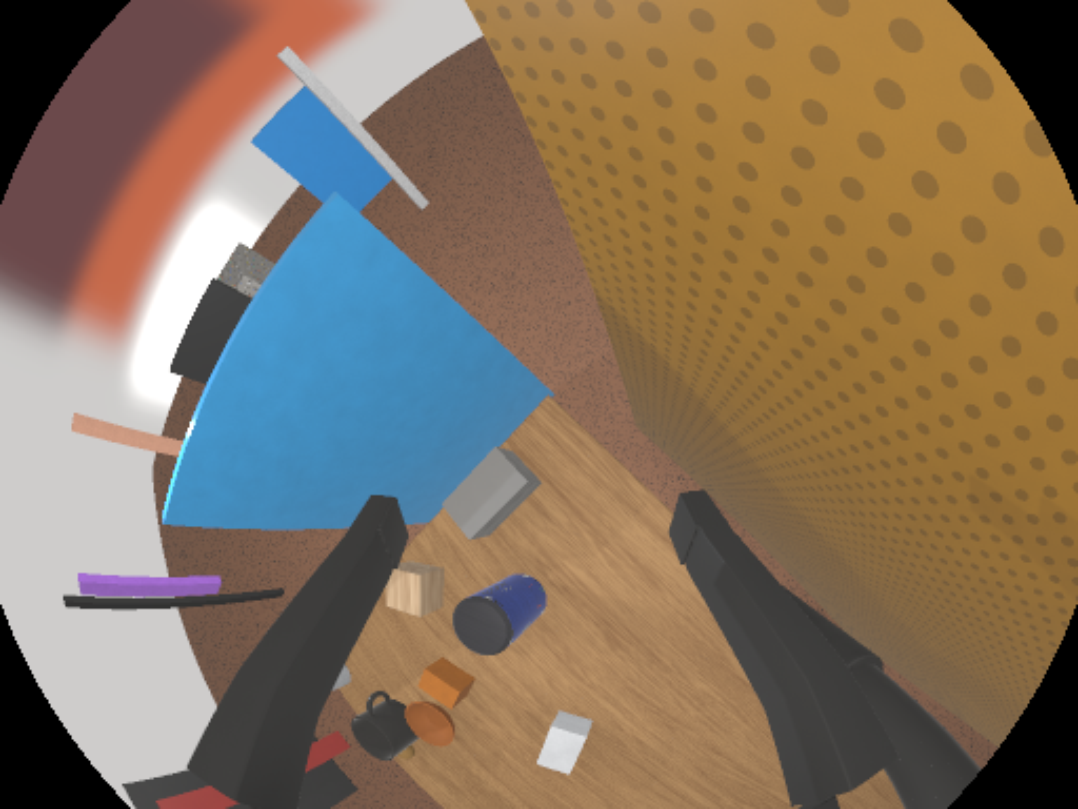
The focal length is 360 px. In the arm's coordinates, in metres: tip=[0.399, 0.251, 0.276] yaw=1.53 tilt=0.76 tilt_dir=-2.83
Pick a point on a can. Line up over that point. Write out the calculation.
Can: pixel (500, 614)
Going straight down, the gripper lands at: (617, 499)
Error right in the image ≈ -0.098 m
Error up in the image ≈ -0.107 m
Image right, in the arm's axes = (cos(yaw), sin(yaw)) = (cos(1.53), sin(1.53)) = (0.041, 0.999)
Image up, in the arm's axes = (-sin(yaw), cos(yaw)) = (-0.999, 0.041)
Move = error right * image right + error up * image up = -0.098 * (0.041, 0.999) + (-0.107) * (-0.999, 0.041) = (0.103, -0.102) m
Goal = tip + move = (0.399, 0.251) + (0.103, -0.102) = (0.502, 0.149) m
Length of the move = sqrt(0.103^2 + (-0.102)^2) = 0.145 m
Lined up to begin with (within 0.02 m)? 0.145 >= 0.02, so no
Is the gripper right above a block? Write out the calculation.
Block: pixel (491, 494)
Going straight down, the gripper lands at: (617, 499)
Error right in the image ≈ -0.137 m
Error up in the image ≈ 0.010 m
Image right, in the arm's axes = (cos(yaw), sin(yaw)) = (cos(1.53), sin(1.53)) = (0.041, 0.999)
Image up, in the arm's axes = (-sin(yaw), cos(yaw)) = (-0.999, 0.041)
Move = error right * image right + error up * image up = -0.137 * (0.041, 0.999) + 0.010 * (-0.999, 0.041) = (-0.016, -0.136) m
Goal = tip + move = (0.399, 0.251) + (-0.016, -0.136) = (0.383, 0.115) m
Length of the move = sqrt((-0.016)^2 + (-0.136)^2) = 0.137 m
Lined up (within 0.02 m)? 0.137 >= 0.02, so no
